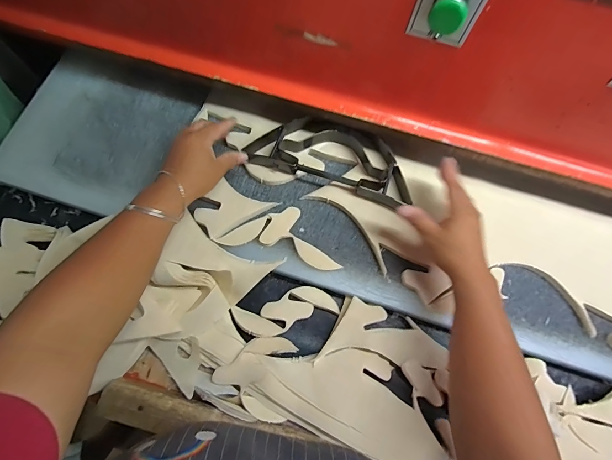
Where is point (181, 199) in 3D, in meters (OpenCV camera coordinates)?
(-0.152, -0.038, 0.405)

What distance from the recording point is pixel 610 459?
1.426 feet

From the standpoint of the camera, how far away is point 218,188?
0.506 meters

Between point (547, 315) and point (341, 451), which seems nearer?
point (341, 451)

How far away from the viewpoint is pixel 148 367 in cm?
45.2

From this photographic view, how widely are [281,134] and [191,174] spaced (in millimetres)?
164

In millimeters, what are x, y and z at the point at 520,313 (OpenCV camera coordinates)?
(312, 121, 482)

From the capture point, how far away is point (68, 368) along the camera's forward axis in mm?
293

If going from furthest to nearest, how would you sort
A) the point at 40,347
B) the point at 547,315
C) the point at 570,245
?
the point at 570,245
the point at 547,315
the point at 40,347

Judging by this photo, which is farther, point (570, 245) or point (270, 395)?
point (570, 245)

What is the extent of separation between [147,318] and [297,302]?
204 millimetres

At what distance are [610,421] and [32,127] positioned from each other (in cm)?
94.7

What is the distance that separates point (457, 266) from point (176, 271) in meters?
0.359

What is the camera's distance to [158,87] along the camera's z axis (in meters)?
0.559

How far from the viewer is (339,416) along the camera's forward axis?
16.85 inches

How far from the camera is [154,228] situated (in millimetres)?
383

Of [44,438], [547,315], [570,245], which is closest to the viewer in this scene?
[44,438]

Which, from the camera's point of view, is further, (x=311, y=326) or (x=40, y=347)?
(x=311, y=326)

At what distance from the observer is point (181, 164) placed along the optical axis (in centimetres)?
40.9

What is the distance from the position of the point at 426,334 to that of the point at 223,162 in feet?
1.251

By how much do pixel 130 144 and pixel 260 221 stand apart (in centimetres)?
25.5

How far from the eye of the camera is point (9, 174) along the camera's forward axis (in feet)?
1.648

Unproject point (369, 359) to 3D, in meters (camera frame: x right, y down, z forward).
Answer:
(0.088, 0.178, 0.456)
